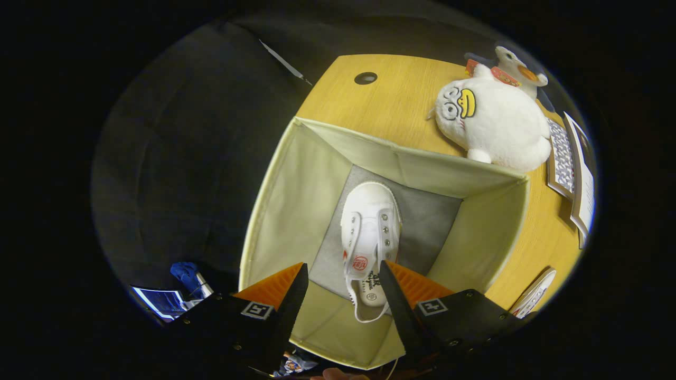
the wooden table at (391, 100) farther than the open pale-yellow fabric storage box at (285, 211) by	10.7 centimeters
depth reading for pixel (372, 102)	31.7 centimeters
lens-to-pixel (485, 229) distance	12.1 centimeters
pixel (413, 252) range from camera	25.7 centimeters
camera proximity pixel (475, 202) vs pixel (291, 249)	pixel (475, 202)
